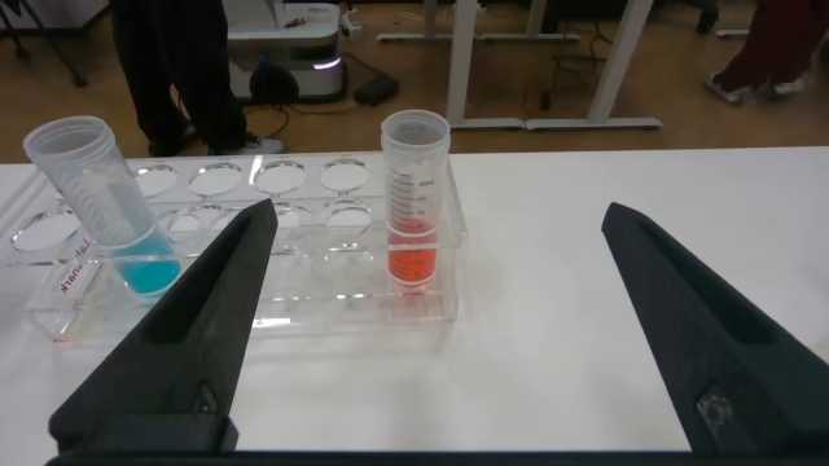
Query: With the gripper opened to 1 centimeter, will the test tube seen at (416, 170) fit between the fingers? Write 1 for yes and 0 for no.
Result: 0
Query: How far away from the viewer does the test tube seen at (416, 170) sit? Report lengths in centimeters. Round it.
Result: 18 centimeters
